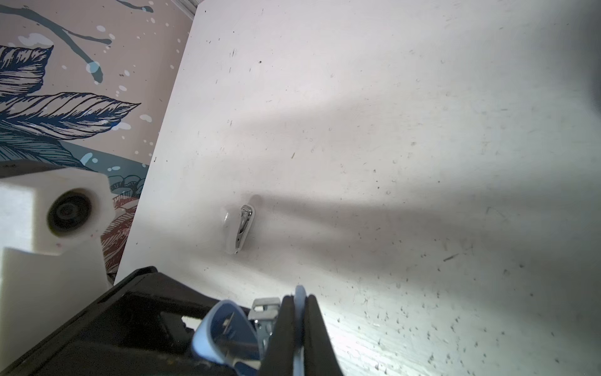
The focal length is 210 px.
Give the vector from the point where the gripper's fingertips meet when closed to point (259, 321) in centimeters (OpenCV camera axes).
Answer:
(-2.1, 2.0, 2.2)

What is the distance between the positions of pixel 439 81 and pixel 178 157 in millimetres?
455

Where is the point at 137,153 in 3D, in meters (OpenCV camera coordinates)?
(-0.427, -0.076, 0.555)

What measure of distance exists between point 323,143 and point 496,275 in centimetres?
18.4

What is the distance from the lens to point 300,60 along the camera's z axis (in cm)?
30.7

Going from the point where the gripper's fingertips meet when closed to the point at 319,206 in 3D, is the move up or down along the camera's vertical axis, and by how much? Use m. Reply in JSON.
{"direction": "up", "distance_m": 0.028}

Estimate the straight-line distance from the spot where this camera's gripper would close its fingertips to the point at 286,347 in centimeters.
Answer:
3.0

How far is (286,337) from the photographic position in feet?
0.227

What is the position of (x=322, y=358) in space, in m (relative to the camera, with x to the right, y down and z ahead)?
(0.007, 0.047, 0.061)

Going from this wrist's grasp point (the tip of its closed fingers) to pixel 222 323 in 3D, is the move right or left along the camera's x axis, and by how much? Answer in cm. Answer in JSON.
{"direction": "left", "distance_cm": 3.8}

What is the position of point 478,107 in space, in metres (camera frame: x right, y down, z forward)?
(0.150, -0.061, 0.176)

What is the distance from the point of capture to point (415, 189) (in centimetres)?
18.8

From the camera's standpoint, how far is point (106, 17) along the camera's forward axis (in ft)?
1.606

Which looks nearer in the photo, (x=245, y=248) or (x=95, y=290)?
(x=95, y=290)

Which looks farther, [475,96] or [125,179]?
[125,179]

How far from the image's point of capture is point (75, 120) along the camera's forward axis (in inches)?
18.12

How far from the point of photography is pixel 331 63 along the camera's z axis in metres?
0.275

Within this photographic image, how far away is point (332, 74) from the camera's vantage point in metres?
0.269

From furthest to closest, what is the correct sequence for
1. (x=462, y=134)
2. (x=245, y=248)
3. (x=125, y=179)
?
(x=125, y=179) > (x=245, y=248) > (x=462, y=134)

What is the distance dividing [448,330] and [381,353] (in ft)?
0.179

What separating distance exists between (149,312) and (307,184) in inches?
6.90

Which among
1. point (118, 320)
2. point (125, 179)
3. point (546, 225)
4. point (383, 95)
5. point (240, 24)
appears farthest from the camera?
point (125, 179)

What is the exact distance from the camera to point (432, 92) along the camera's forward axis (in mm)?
198

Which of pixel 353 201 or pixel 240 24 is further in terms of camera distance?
pixel 240 24

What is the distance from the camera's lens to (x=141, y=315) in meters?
0.126

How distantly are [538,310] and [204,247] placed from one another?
357 mm

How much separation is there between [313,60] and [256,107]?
0.110 m
